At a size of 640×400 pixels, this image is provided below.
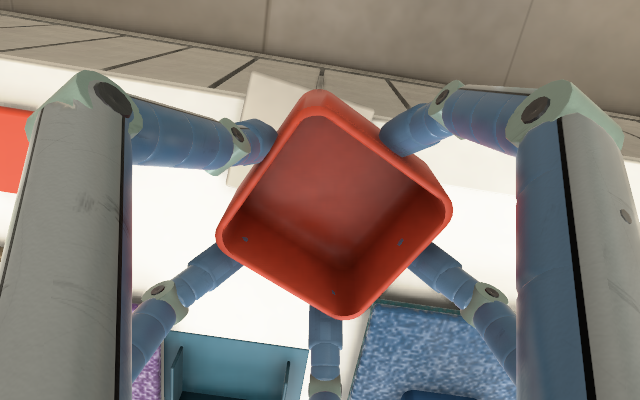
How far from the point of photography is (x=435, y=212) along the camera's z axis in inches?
6.39

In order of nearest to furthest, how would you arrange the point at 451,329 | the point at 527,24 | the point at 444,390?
1. the point at 451,329
2. the point at 444,390
3. the point at 527,24

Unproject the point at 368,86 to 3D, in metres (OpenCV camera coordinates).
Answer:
(0.095, -0.223, 0.814)

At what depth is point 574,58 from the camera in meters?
0.992

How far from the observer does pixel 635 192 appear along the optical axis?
11.68 inches

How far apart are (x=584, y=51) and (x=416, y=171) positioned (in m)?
1.083

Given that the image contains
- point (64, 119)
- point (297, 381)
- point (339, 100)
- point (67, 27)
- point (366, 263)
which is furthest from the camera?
point (67, 27)

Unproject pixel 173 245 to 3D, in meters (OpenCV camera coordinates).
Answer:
(-0.116, 0.036, 0.329)

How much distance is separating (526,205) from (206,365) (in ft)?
1.241

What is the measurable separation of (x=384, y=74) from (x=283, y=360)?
2.648 ft

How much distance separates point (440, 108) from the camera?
0.117 metres

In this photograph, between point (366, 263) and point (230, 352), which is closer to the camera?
point (366, 263)

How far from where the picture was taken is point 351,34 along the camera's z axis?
3.228 feet

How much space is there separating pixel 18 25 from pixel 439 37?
897 mm

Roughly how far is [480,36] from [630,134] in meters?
0.386

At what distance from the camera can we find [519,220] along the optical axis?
0.203 ft

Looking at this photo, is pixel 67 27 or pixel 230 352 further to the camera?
pixel 67 27

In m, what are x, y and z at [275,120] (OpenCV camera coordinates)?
(-0.030, -0.053, 0.277)

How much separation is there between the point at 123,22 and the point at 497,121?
111.1cm

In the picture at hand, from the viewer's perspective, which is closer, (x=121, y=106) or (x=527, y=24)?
(x=121, y=106)

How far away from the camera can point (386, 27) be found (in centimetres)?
97.5

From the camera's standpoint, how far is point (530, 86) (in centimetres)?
102.2

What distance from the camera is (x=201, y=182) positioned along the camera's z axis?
0.305 meters
